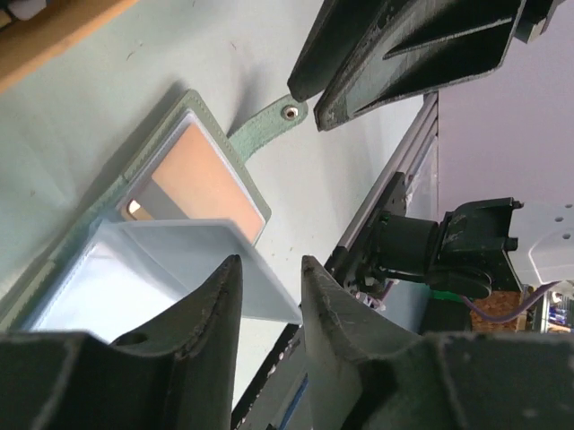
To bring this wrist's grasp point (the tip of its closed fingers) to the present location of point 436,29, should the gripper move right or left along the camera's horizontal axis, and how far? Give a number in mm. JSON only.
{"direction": "right", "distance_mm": 63}

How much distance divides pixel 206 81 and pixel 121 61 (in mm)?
51

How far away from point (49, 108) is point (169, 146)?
5.2cm

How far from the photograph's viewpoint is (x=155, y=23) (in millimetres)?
171

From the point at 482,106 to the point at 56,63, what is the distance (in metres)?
0.627

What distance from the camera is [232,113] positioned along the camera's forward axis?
0.224 metres

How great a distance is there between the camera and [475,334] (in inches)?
1.34

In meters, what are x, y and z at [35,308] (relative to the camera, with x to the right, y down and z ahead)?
(-0.094, 0.035, 0.139)

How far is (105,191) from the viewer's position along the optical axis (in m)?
0.160

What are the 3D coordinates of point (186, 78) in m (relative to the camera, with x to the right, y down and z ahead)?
(-0.050, -0.068, 0.190)

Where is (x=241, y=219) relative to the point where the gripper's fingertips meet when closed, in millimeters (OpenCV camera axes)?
(-21, -16, 79)

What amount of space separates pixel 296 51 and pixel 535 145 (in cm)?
51.5

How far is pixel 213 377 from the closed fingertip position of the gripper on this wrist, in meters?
0.076

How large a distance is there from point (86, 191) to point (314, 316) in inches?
4.37

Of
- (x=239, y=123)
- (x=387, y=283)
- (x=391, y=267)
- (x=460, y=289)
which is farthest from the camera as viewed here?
(x=387, y=283)

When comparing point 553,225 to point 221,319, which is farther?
point 553,225

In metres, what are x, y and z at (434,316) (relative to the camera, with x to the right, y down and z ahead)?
(0.295, 0.204, 0.779)

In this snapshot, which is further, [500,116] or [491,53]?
[500,116]

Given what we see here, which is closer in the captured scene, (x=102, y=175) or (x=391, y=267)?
(x=102, y=175)

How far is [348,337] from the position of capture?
0.071 m

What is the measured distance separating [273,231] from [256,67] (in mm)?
111

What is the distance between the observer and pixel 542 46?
529 mm

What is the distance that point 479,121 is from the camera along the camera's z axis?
0.633m

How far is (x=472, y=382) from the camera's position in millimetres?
31

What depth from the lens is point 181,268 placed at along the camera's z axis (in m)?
0.173

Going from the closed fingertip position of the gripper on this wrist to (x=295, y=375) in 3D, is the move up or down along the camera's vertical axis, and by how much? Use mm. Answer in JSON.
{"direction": "down", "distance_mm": 122}

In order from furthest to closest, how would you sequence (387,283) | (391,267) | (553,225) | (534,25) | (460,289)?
(387,283), (391,267), (460,289), (553,225), (534,25)
